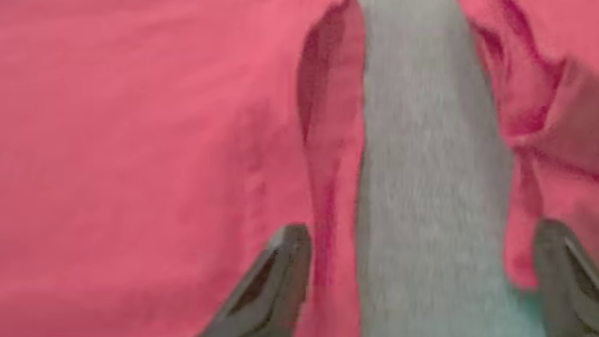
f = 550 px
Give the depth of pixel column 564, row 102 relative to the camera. around 10.6 cm
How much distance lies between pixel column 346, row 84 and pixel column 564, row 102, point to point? around 7.3 cm
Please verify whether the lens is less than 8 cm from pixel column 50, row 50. no
